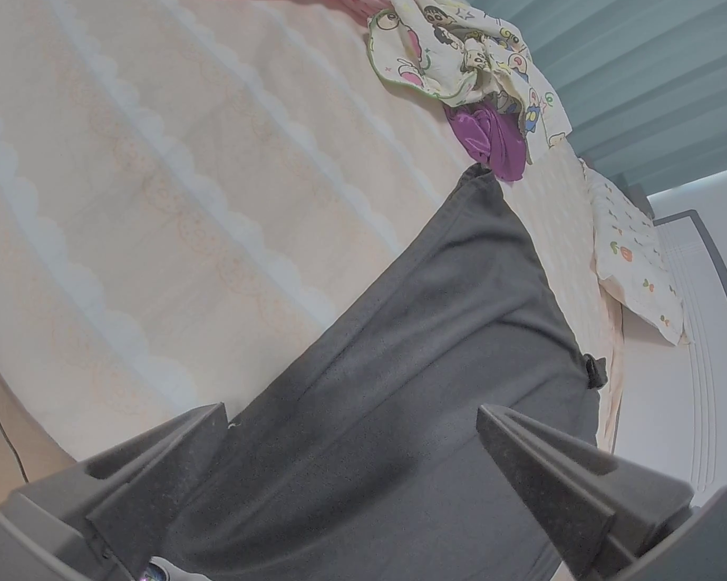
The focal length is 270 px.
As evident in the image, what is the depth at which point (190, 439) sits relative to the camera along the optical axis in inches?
2.74

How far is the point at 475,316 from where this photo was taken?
0.743ft

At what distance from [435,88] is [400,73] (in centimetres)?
4.1

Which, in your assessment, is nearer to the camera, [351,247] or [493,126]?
[351,247]

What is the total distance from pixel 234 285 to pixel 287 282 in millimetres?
29

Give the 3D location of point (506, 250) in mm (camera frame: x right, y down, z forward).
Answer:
(160, -43, 284)

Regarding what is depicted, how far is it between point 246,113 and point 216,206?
70mm

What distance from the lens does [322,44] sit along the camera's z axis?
19.2 centimetres

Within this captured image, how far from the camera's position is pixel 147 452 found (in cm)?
5.4

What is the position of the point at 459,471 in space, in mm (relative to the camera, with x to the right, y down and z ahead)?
(78, 146, 192)

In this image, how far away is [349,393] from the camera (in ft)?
0.491

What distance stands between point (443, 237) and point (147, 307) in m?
0.211

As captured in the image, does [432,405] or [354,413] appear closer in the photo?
[354,413]

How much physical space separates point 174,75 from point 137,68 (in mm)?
25

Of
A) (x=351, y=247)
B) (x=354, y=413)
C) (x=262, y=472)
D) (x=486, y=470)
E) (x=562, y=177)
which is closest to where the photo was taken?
(x=262, y=472)

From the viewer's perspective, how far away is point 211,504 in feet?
0.316

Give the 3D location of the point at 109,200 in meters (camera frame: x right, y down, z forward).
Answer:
(-0.122, -0.042, 0.096)

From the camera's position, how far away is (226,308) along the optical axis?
124 mm

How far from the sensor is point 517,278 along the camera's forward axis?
0.939 ft

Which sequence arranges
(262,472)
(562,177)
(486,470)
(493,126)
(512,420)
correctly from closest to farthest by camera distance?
(512,420), (262,472), (486,470), (493,126), (562,177)

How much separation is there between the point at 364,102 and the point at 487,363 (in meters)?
0.253

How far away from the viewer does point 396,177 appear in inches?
8.25

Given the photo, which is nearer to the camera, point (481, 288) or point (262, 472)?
point (262, 472)
